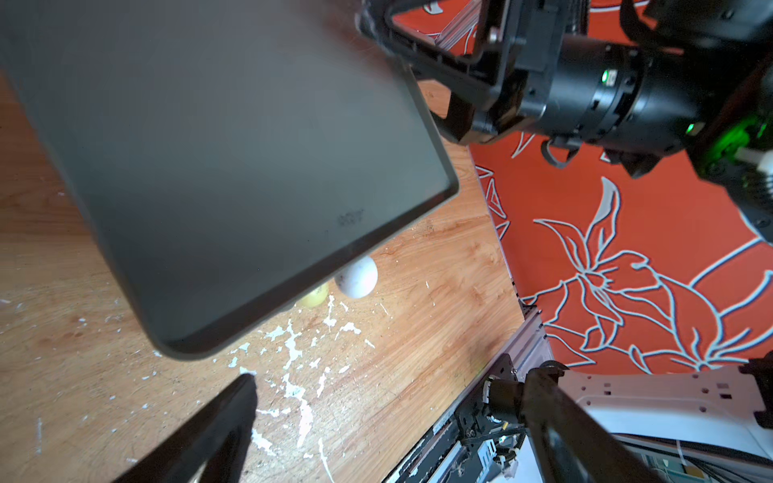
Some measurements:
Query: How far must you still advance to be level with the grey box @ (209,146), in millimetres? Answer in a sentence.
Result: To be level with the grey box @ (209,146), the gripper must still advance 52 millimetres.
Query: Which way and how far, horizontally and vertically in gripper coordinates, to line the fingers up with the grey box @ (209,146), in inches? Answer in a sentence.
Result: The alignment correction needed for the grey box @ (209,146) in gripper coordinates is 2.9 inches to the left and 2.7 inches up.
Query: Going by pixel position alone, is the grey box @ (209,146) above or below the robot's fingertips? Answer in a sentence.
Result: The grey box @ (209,146) appears above the robot's fingertips in the 2D image.
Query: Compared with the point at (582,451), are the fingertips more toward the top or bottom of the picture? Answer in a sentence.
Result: The fingertips are nearer the top of the picture than the point at (582,451).
